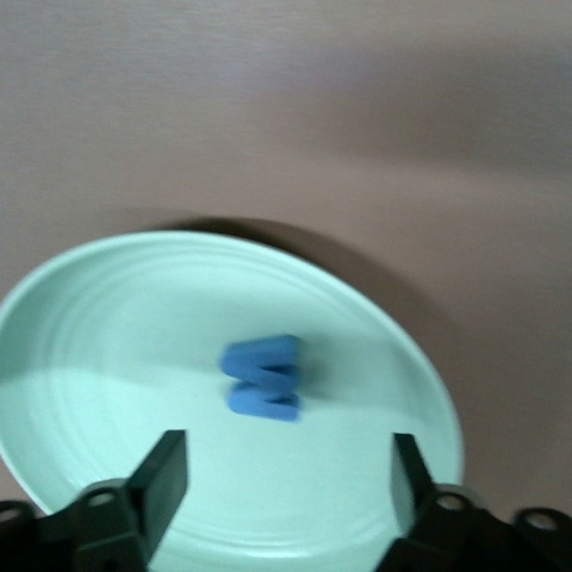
Robot: what's my move to the pale mint green plate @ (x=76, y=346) in my own frame, on all axes, in centimeters? Count right and down and forward as positive. -> [-9.0, -3.7, +3.1]
do i go right to grab the blue letter? -> Nope
Compute the distance along the gripper's forward axis from the finger tips to the blue letter. (in centimeters) -> 2.4
Up or down, going by the wrist camera, to point the end effector at the blue letter? -> up
